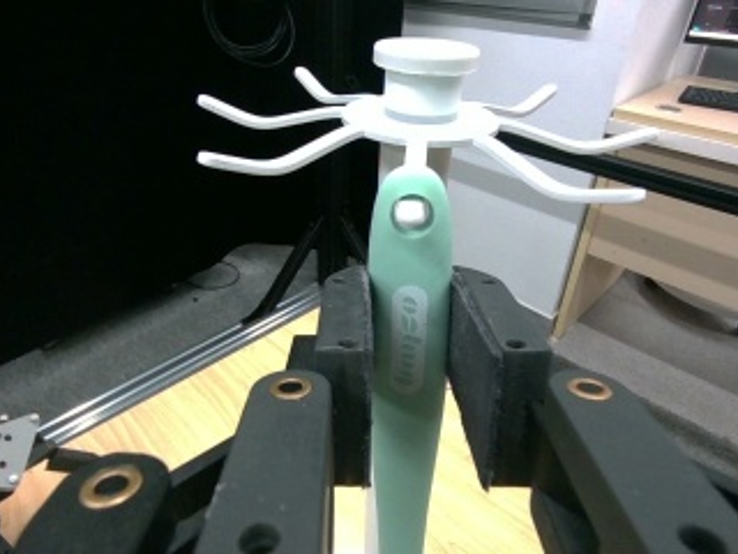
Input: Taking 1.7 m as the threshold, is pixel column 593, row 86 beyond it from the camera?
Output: no
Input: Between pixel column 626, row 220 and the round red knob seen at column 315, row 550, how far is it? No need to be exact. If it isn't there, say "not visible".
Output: not visible
